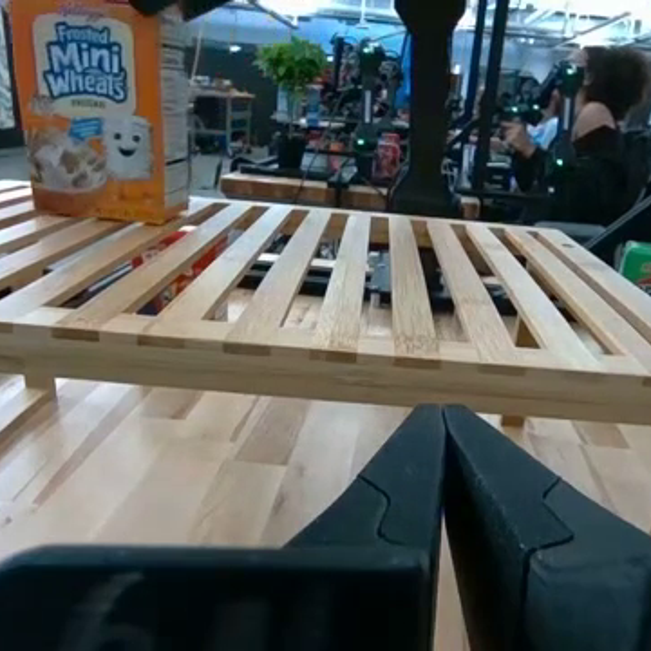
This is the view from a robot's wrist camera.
In the wrist cam view, is the orange box near [102, 78] up or down from where the gripper points, and by how much? (Unit: m) -> 0.075 m up
Along the approach vector, what's the offset from the TCP to the orange box near [102, 78]? (Unit: m) -> 0.223 m
Must the end effector translate rightward to align with the orange box near [102, 78]? -> No
